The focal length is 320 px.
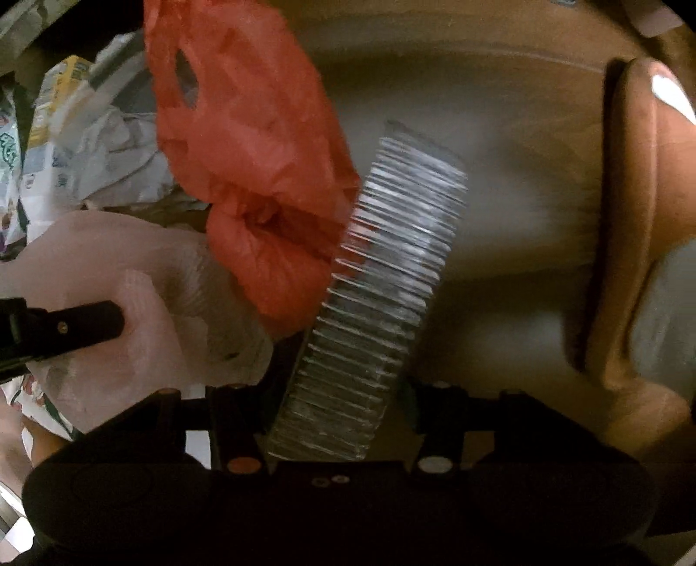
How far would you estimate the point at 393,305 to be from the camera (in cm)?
10.7

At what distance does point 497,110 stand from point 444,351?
17.6 centimetres

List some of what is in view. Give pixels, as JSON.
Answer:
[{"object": "brown slipper", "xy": [631, 217]}, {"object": "clear ribbed plastic tray", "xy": [383, 282]}, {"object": "red plastic bag", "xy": [244, 130]}]

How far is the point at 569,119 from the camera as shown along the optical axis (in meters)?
0.170

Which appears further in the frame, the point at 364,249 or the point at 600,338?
the point at 600,338

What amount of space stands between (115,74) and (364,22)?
0.172 m

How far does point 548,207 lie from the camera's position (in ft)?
0.628

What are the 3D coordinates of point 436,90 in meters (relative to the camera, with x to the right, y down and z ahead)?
(0.060, -0.133, 0.175)

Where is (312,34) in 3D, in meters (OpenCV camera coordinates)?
(-0.021, -0.176, 0.165)

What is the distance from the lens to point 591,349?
211mm

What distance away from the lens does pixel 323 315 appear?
10.8 centimetres

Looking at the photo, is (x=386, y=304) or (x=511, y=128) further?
(x=511, y=128)

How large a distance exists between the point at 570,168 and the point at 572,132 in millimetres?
30

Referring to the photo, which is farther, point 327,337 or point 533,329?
point 533,329

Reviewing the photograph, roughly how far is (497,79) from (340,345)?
20.7cm

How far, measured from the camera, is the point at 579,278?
20.4cm

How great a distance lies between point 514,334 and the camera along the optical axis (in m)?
0.220

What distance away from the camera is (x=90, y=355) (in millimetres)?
123
